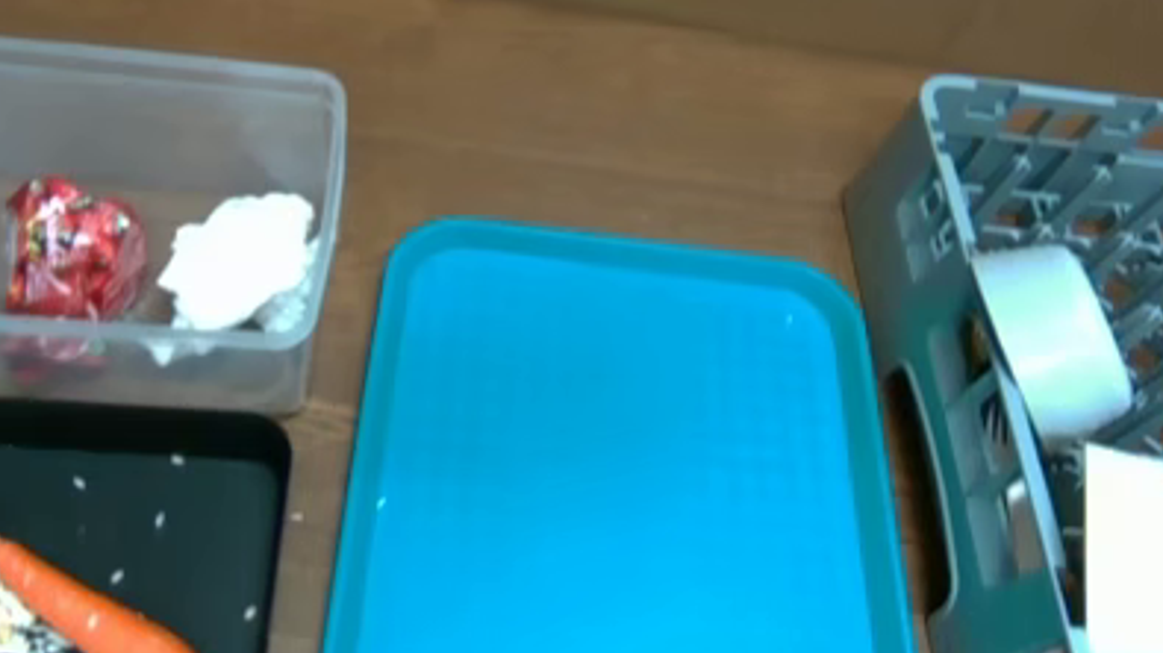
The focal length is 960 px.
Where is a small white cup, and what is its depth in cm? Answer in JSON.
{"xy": [1052, 333], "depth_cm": 47.8}
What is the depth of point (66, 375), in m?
0.483
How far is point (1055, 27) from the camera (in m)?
0.726
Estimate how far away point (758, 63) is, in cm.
74.4
